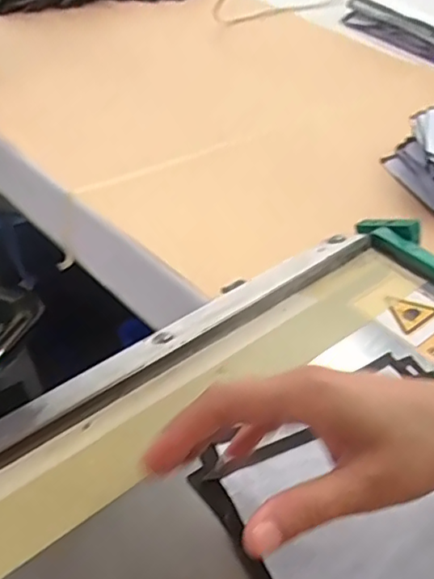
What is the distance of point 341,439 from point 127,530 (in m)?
0.138

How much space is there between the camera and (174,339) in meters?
0.406

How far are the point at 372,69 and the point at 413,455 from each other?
1290 millimetres

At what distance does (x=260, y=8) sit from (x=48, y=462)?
133.8 cm

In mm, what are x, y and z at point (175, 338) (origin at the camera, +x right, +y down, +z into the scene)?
(-27, 37, 407)

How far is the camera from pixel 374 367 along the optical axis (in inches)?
15.42

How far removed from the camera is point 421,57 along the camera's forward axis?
4.321 feet

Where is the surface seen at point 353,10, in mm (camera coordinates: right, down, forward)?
(316, -604, 1400)

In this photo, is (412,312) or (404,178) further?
(404,178)

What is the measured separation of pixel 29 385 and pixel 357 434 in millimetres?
1318

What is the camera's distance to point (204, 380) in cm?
37.9

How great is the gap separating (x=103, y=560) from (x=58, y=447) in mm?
82

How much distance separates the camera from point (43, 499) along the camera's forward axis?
0.319 m

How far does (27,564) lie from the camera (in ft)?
0.931

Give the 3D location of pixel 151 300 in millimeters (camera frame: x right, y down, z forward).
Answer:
(-76, 20, 737)

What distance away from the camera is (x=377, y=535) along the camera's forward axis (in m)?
0.279

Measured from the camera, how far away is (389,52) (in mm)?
1344

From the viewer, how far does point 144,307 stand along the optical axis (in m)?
0.753

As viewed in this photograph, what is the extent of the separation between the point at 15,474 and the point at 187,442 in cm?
14.2

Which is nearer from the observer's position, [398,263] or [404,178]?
[398,263]
